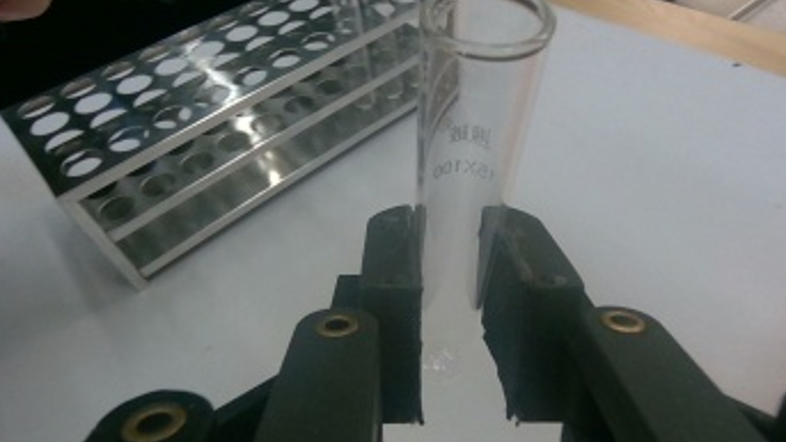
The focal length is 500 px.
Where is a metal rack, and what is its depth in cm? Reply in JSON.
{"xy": [186, 131], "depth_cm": 24.5}
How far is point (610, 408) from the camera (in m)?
0.06
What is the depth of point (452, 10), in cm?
6.7
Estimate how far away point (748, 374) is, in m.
0.21
